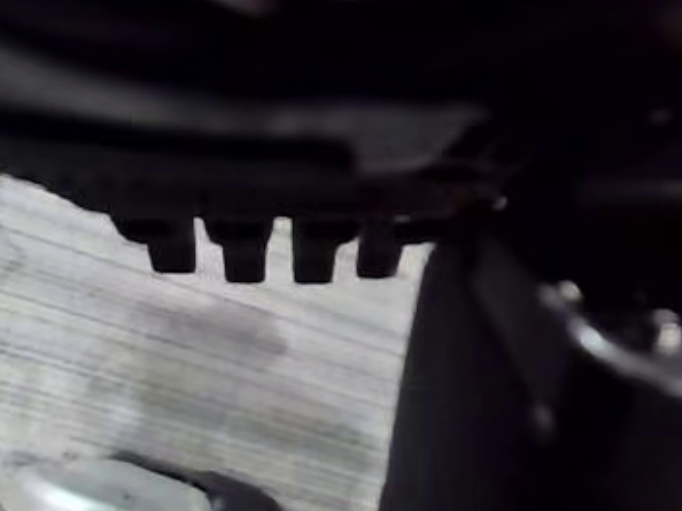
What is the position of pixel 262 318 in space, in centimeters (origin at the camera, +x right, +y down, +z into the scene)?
(-7.7, 6.2, 56.4)

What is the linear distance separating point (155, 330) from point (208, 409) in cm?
9.0

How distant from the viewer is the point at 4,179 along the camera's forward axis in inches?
19.97

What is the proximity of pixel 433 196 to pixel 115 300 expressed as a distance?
19.85 inches

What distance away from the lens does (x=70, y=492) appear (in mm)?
255

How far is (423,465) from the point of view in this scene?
62 millimetres

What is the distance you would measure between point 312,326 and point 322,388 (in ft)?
0.207

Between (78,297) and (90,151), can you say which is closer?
(90,151)

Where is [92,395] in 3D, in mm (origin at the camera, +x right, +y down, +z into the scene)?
(-224, 126, 495)

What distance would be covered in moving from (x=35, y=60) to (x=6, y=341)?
1.700ft

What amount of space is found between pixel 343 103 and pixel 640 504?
0.132ft

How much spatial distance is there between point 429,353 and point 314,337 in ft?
1.712

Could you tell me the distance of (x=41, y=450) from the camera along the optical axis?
47.4cm

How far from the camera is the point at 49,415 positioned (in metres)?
0.481

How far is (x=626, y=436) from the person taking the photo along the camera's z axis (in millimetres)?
44

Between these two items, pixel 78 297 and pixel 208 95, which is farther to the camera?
pixel 78 297

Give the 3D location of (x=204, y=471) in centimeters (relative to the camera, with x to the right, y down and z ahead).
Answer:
(-12.4, 19.8, 50.5)

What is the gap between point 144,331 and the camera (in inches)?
20.49

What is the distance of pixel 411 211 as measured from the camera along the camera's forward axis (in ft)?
0.231

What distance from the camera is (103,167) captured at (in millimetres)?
61
